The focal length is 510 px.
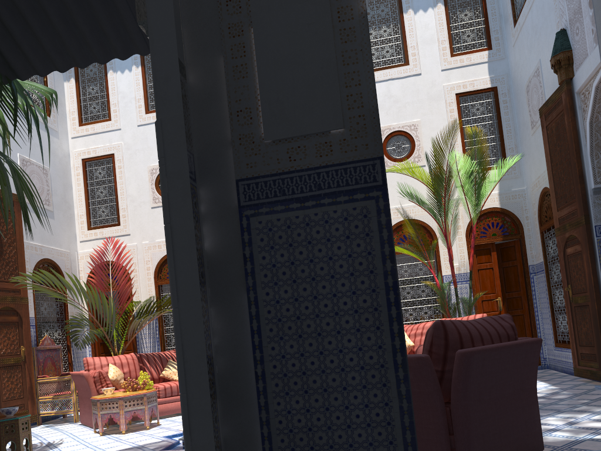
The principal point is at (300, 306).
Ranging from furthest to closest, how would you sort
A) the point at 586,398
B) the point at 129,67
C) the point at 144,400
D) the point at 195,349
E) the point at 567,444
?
the point at 129,67, the point at 144,400, the point at 586,398, the point at 567,444, the point at 195,349

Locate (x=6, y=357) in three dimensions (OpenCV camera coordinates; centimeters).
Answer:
(-300, 52, 524)

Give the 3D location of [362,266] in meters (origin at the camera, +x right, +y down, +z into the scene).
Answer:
(0.19, -0.12, 1.58)

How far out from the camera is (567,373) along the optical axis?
17.1 ft

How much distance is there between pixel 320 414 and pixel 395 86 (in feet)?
18.4

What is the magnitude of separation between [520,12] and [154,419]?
5.65m

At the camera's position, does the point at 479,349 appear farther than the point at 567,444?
No

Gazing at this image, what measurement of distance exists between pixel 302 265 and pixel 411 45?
5.64 m

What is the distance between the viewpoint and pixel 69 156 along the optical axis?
22.6ft

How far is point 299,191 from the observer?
163 centimetres

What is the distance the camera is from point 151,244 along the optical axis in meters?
6.66

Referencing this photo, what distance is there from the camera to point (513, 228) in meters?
5.94

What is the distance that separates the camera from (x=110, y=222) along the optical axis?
9294 mm

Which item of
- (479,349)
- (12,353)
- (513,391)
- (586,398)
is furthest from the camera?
(12,353)

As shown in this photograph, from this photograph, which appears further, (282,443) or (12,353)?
(12,353)

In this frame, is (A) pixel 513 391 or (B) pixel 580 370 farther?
(B) pixel 580 370

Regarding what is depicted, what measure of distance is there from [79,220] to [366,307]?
6246 mm

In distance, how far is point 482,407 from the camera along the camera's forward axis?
7.10 feet

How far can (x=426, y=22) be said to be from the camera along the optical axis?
618cm

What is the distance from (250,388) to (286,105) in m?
0.91

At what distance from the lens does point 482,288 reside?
598 centimetres

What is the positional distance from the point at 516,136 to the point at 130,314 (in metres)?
5.22

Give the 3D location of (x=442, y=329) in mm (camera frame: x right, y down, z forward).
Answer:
(600, 97, 2168)
